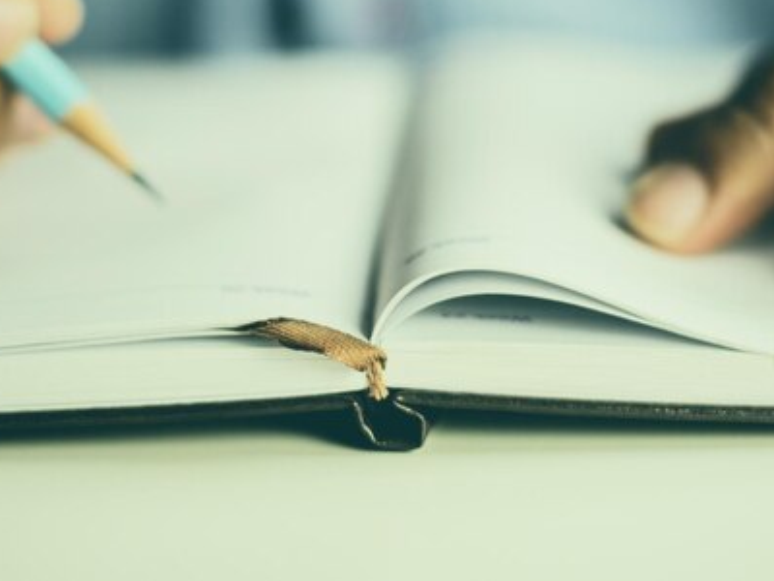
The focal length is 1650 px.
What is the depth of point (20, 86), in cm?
27.2
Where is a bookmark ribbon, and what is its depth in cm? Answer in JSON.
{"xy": [327, 347], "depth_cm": 22.2}
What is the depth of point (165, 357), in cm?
22.7
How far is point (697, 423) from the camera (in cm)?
23.5
